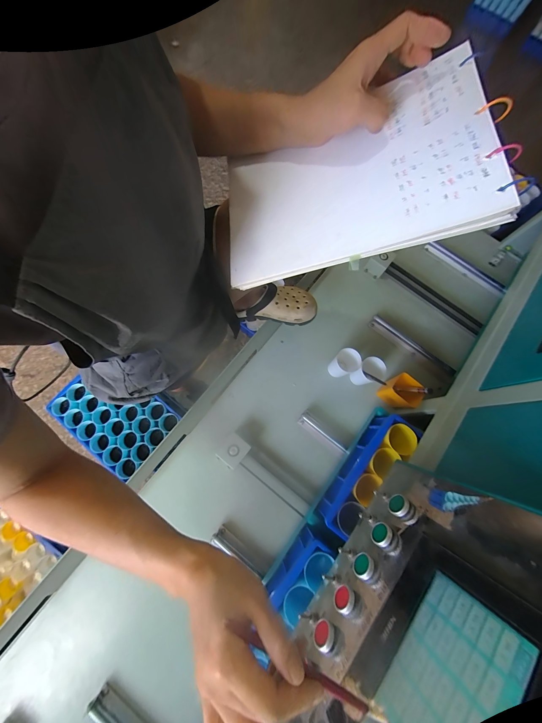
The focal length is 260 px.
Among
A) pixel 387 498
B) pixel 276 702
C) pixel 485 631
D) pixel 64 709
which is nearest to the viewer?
pixel 276 702

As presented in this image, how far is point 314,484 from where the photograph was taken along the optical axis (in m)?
0.65

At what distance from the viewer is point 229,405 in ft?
2.29

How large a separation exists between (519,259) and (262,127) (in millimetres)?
936

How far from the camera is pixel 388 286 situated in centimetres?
81.5

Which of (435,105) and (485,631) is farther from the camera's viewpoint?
(435,105)

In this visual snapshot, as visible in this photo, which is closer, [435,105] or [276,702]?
[276,702]

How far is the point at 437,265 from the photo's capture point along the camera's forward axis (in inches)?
33.13

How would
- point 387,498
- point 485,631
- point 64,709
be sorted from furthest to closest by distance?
point 64,709 → point 387,498 → point 485,631

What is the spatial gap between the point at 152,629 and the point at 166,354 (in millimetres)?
668

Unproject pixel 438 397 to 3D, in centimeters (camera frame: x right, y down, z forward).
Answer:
(36.3, 7.8, 55.7)

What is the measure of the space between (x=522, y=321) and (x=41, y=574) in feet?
5.30

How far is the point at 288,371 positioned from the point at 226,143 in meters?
0.52

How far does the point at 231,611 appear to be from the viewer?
8.03 inches

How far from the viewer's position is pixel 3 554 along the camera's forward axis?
0.90 metres

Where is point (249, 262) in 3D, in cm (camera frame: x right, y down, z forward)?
(-2.7, -12.5, 32.6)

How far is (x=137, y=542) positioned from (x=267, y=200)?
40.5 cm

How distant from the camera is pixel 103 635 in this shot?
1.840 feet

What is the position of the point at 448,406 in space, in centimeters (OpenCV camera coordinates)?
(36.0, 9.2, 52.4)

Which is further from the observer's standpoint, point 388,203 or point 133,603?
point 133,603

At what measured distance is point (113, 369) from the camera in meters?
0.39

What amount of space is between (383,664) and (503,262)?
3.526 feet

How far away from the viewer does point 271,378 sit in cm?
73.3
